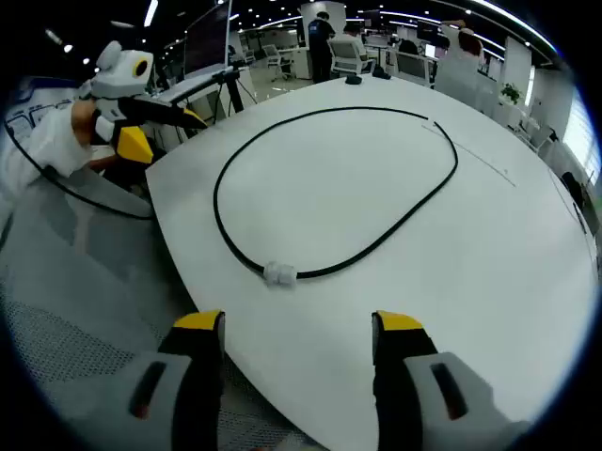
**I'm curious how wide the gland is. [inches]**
1.3 inches

